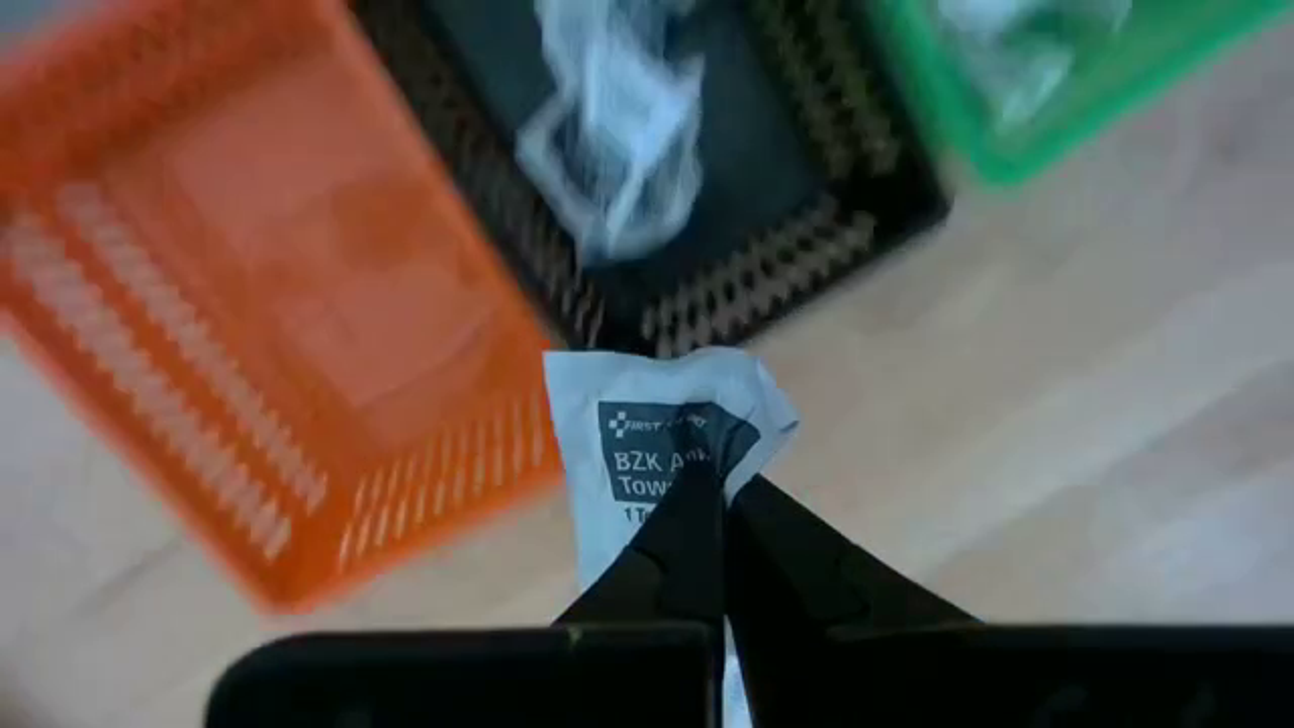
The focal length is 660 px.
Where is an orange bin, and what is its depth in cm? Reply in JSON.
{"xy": [267, 310], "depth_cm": 21.7}
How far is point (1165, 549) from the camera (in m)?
0.297
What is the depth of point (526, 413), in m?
0.218
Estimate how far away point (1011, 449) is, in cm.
27.0
